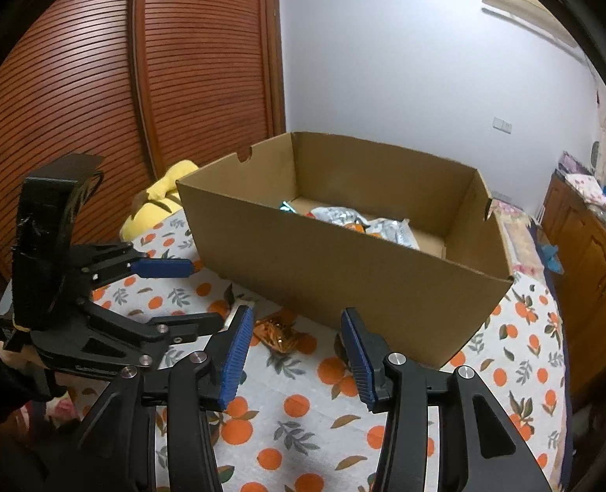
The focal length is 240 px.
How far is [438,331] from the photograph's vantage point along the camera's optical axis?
153 mm

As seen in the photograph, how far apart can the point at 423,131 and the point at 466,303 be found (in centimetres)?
195.7

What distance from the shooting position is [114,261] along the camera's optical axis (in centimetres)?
14.4

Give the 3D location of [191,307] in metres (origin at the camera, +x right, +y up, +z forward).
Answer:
(-0.126, -0.069, 0.245)

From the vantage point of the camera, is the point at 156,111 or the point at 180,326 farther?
the point at 156,111

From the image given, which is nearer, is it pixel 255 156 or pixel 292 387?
pixel 292 387

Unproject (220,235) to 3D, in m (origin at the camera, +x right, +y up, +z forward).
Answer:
(-0.081, 0.011, 0.226)

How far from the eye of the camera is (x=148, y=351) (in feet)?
0.319

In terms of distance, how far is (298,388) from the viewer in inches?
6.97

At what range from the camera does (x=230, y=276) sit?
27.2cm

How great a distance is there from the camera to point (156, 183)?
58.5cm

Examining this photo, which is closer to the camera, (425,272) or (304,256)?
(425,272)

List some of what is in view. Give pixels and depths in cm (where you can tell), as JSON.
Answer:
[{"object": "ribbed wooden wardrobe", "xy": [106, 100]}, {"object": "box", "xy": [353, 272], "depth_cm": 16.3}]

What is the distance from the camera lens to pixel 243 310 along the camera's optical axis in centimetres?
11.0

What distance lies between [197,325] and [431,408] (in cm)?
19.9

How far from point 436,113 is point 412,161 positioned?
1716mm

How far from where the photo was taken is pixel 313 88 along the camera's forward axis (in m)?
1.817

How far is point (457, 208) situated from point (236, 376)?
348 mm
